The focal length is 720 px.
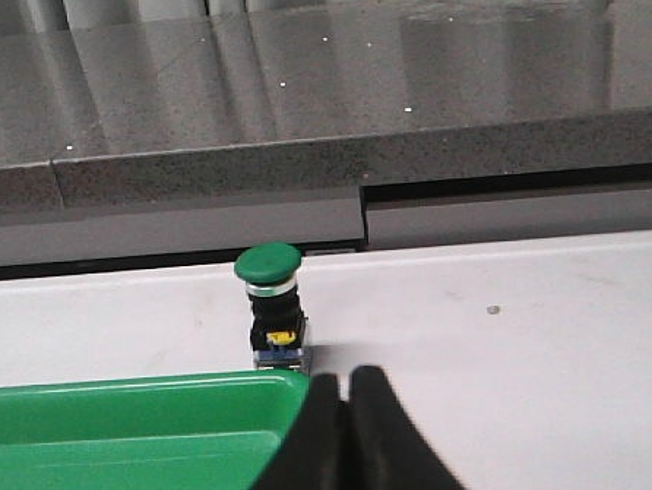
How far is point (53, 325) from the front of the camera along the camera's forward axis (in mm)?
524

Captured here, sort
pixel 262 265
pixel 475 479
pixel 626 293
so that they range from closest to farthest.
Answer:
pixel 475 479 < pixel 262 265 < pixel 626 293

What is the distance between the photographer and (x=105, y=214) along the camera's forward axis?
56.6cm

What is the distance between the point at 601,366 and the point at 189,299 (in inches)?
11.28

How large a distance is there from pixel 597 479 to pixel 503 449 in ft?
0.148

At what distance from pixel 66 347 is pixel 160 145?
0.160m

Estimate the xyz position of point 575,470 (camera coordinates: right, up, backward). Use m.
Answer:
(0.119, -0.107, -0.345)

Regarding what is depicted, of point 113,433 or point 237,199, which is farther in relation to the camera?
point 237,199

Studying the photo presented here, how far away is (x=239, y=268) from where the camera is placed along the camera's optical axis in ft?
1.307

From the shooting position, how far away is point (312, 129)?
0.537 m

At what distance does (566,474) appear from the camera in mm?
344

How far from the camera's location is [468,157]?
1.675 feet

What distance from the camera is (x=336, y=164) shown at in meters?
0.523

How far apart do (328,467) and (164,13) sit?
112.9 centimetres

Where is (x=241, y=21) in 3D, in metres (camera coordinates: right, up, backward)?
(-0.121, 0.321, -1.031)

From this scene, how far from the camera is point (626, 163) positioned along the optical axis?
1.651 feet

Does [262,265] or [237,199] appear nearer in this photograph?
[262,265]

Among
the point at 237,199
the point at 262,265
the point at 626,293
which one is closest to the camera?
the point at 262,265

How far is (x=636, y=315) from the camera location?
17.58 inches

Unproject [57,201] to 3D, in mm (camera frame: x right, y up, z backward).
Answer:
(-205, 34, -557)

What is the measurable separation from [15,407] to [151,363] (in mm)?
85

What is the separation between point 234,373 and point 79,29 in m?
0.894

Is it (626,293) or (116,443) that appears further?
(626,293)
